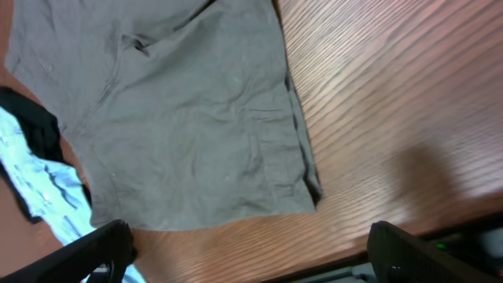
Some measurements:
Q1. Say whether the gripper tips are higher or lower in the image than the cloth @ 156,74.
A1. Lower

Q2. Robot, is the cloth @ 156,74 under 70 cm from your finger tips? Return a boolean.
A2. True

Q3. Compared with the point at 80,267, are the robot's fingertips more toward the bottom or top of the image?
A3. Top

